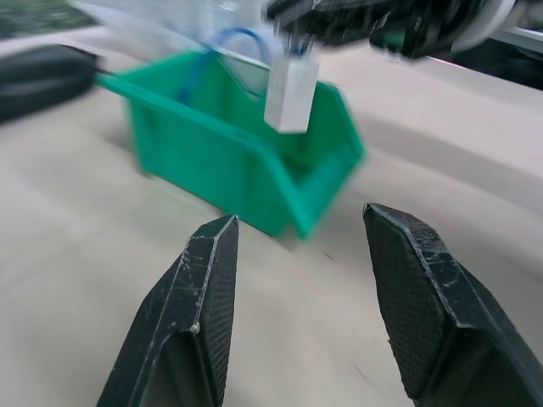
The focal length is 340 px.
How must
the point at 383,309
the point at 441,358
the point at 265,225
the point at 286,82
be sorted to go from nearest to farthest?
1. the point at 441,358
2. the point at 383,309
3. the point at 286,82
4. the point at 265,225

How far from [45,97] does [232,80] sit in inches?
7.55

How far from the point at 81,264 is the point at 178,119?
107mm

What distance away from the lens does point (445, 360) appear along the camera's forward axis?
0.060m

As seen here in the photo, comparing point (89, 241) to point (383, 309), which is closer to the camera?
point (383, 309)

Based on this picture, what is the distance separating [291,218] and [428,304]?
0.458ft

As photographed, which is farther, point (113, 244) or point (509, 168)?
point (509, 168)

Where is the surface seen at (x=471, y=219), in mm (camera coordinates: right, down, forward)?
(169, 12, 281)

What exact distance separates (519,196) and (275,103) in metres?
0.268

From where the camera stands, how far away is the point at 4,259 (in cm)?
19.9

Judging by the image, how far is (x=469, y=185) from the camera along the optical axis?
31.9 centimetres

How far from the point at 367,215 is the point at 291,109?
10.7cm

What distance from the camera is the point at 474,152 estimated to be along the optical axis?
0.367 metres

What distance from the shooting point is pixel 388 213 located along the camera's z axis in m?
0.088

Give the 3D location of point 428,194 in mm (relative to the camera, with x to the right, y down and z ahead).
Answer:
(142, -9, 301)

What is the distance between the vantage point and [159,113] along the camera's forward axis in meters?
0.222

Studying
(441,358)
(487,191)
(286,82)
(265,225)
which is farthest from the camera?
(487,191)

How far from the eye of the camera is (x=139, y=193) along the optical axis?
25.9 centimetres

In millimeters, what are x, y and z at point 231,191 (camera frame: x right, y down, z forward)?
(-28, -9, 231)

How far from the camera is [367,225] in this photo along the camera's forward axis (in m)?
0.098

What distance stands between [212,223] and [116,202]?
0.189 metres

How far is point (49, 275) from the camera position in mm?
195
